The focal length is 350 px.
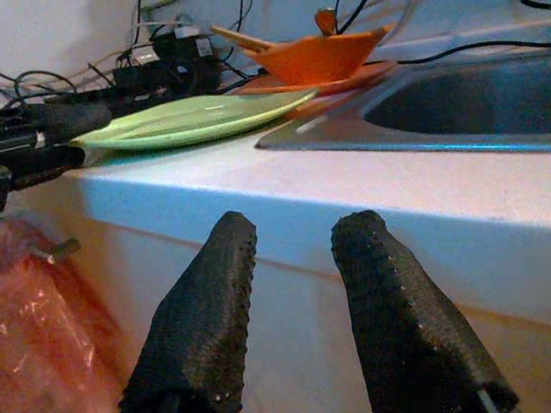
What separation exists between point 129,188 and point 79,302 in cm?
21.8

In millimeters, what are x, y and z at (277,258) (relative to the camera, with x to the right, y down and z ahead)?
(2, 29, 177)

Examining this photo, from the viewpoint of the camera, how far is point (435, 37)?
0.546 metres

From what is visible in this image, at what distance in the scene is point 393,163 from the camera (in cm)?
17.3

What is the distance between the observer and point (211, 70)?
0.749 m

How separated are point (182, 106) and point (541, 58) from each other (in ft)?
1.473

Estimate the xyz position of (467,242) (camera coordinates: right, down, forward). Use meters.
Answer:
(0.066, 0.014, 0.118)

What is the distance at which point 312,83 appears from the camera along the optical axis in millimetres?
445

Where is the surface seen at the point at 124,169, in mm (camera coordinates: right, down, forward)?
(-106, -22, 244)

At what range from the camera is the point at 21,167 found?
215 millimetres

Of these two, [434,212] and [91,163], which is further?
[91,163]

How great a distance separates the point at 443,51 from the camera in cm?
54.0

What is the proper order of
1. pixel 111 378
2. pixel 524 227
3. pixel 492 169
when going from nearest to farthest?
pixel 524 227 < pixel 492 169 < pixel 111 378

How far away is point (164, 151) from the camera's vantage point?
27.1 centimetres

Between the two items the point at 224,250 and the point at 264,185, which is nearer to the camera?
the point at 224,250

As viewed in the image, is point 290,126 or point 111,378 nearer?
point 290,126

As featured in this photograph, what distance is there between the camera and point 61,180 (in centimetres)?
26.7

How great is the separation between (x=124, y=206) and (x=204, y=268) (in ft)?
0.608

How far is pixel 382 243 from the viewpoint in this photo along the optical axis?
0.269 feet

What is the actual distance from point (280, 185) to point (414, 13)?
518 millimetres

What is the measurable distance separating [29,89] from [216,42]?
0.383m

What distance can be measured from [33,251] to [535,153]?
42.6 centimetres

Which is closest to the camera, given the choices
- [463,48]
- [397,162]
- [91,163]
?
[397,162]
